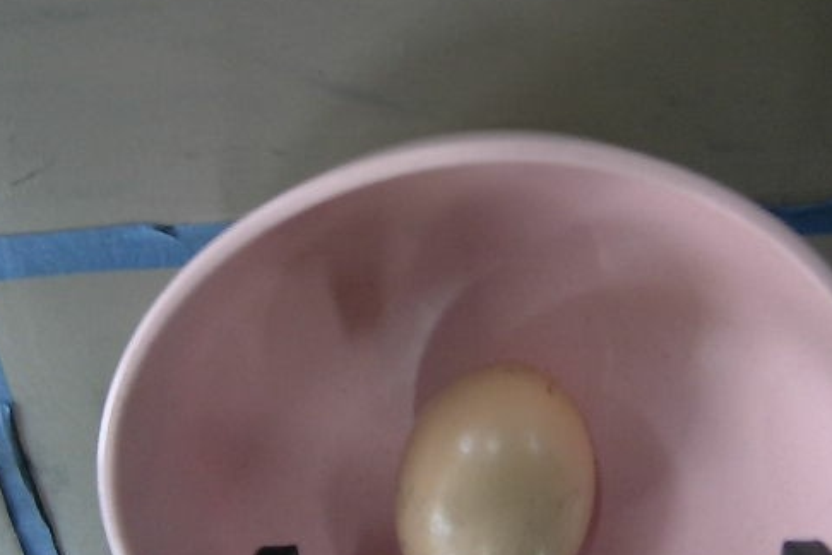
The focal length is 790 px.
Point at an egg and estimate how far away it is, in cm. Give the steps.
Location: (493, 490)
Edge pixels: (398, 494), (594, 494)
Span in the image = 594 − 398 = 196 px
Physical span ≈ 4.2 cm
Distance = focal length × physical span / span in the image = 790 × 4.2 / 196 = 16.9 cm
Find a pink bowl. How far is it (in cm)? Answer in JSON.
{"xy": [692, 343], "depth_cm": 17.0}
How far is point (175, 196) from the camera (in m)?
0.166
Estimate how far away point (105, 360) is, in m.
0.184
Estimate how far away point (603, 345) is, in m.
0.176
